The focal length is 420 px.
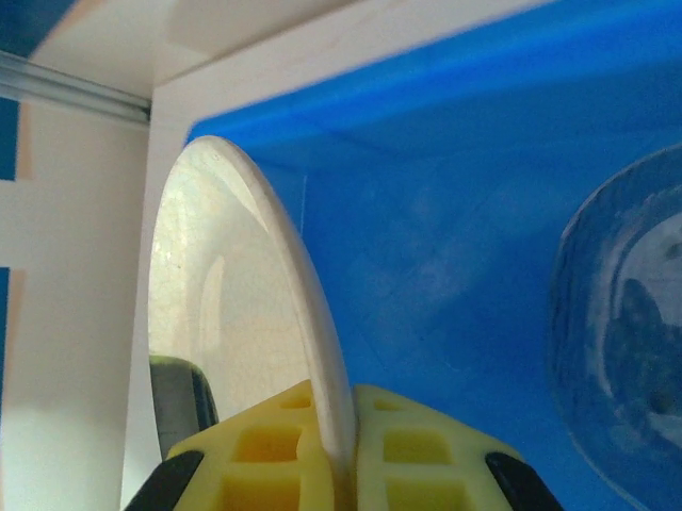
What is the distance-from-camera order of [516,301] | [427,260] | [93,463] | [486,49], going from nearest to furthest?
[486,49] < [516,301] < [427,260] < [93,463]

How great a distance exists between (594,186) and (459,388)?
122mm

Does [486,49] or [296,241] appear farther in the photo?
[486,49]

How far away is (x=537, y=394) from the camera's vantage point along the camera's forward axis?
20.1cm

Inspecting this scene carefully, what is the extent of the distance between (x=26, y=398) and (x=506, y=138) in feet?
2.10

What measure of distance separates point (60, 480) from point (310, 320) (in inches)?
27.60

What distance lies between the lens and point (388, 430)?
0.07 meters

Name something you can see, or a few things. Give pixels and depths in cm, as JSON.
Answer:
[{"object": "blue bin", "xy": [458, 192], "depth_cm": 23.3}, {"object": "smoky plate", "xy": [617, 340], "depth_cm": 17.7}, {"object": "cream plate", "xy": [245, 320], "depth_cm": 14.5}]

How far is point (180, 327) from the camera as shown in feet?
0.56

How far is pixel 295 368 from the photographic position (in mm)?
126

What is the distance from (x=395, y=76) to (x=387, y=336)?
161mm

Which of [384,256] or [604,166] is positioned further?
[384,256]

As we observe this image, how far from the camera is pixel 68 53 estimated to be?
1.518 feet

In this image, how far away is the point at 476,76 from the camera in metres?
0.14

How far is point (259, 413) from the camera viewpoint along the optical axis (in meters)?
0.07

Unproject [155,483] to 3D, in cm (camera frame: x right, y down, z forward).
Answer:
(-2.5, 3.1, 5.6)

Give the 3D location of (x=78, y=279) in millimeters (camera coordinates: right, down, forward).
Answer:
(-358, 33, 571)

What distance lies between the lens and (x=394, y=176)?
0.26 metres
